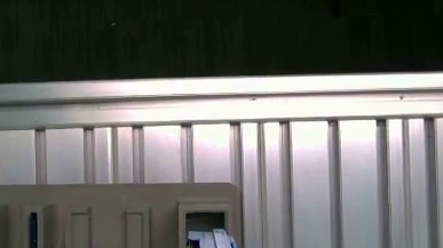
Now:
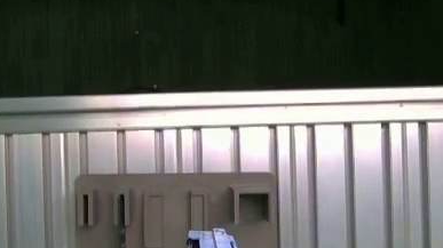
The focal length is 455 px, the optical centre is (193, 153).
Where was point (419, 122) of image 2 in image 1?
[425, 118]
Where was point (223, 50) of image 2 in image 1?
[208, 43]
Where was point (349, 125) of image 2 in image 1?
[335, 121]
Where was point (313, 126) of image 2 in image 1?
[288, 123]
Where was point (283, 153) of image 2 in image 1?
[249, 158]
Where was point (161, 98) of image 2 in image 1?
[92, 87]
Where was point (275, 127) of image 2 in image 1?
[239, 124]
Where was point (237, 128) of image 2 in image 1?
[190, 126]
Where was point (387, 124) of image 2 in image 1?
[384, 120]
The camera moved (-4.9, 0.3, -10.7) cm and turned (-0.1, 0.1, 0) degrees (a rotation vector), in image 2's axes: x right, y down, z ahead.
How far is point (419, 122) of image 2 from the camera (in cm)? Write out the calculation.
Match in image 1: (425, 118)
Lens distortion: small
Corrected for the turn = (425, 118) rotated by (0.1, -0.1, 0) degrees = (424, 117)
Shift in x = 424 - 419 = 5 px, too small to triangulate
Estimated depth ~ 47.5 cm
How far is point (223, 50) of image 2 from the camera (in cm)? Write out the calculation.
Match in image 1: (208, 43)
Lens distortion: small
Corrected for the turn = (208, 43) rotated by (0.1, -0.1, 0) degrees = (207, 42)
Shift in x = 207 - 223 = -16 px
Pixels from centre = 207 - 193 = 14 px
Depth = (focal length * move right - pixels from centre * move ahead) / shift = (455 * (-4.9) - 14 * (-10.7)) / (-16) = (-2229.5 - (-149.8)) / (-16) = -2079.7 / (-16) = 130.0 cm
